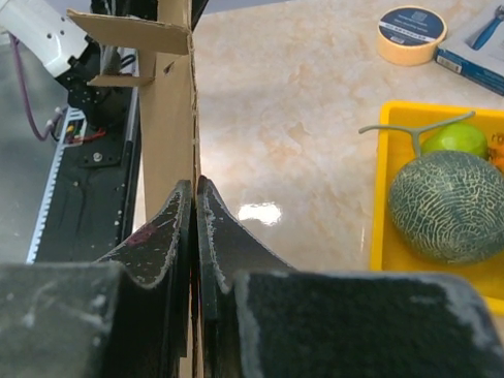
Tell me the width of the melon at (452, 205) in the real world. I need it in mm. -> 111 millimetres.
